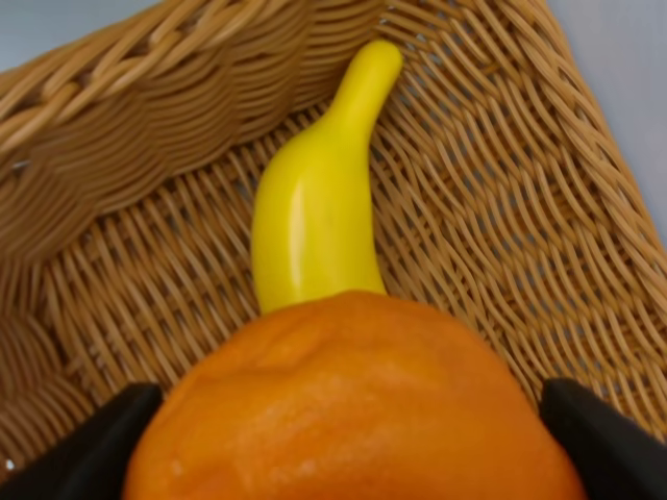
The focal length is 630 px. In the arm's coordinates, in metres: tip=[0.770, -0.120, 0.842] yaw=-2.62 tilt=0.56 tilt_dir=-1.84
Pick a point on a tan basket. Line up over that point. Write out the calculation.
Tan basket: pixel (142, 130)
Where the gripper would land: (227, 345)
Gap right in the picture ≈ -0.032 m
Gap up in the picture ≈ 0.063 m
Picture right, in the arm's axes = (cos(yaw), sin(yaw)) = (cos(-2.62), sin(-2.62)) = (-0.867, -0.498)
Picture up, in the arm's axes = (-sin(yaw), cos(yaw)) = (0.498, -0.867)
Move = gap right * picture right + gap up * picture up = -0.032 * (-0.867, -0.498) + 0.063 * (0.498, -0.867) = (0.059, -0.039) m
Target = tip + move = (0.770, -0.120) + (0.059, -0.039) = (0.829, -0.159) m
Length of the move = sqrt(0.059^2 + (-0.039)^2) = 0.071 m
Lined up to begin with (within 0.02 m)? 0.071 >= 0.02, so no
